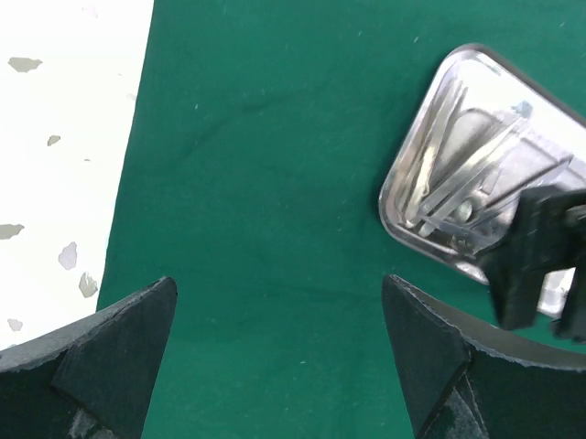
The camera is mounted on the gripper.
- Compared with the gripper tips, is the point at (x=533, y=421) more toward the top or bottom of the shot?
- Bottom
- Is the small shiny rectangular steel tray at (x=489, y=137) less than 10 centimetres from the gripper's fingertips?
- Nope
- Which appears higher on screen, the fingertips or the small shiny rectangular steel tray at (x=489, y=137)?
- The small shiny rectangular steel tray at (x=489, y=137)
